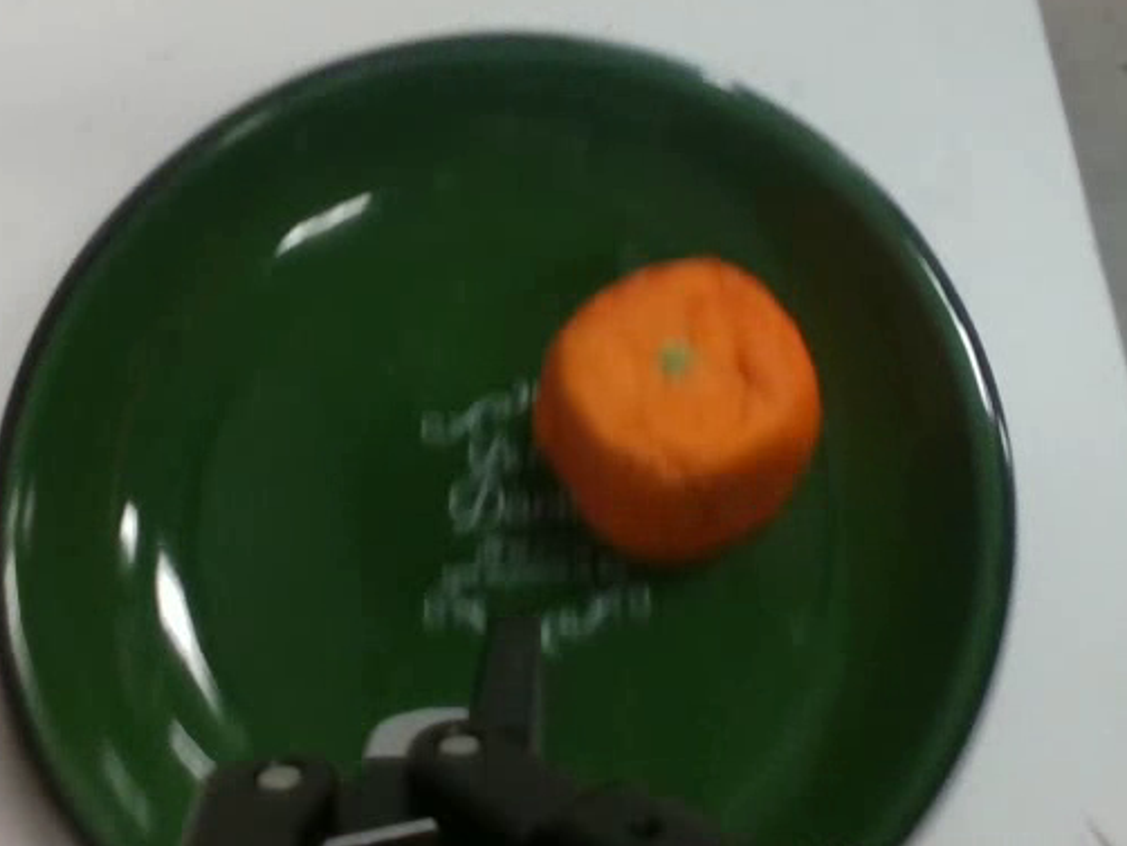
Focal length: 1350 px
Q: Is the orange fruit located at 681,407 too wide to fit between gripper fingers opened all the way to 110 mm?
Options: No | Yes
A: No
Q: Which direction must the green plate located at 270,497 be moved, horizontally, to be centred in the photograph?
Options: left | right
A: right
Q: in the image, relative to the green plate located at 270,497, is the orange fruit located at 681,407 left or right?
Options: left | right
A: right
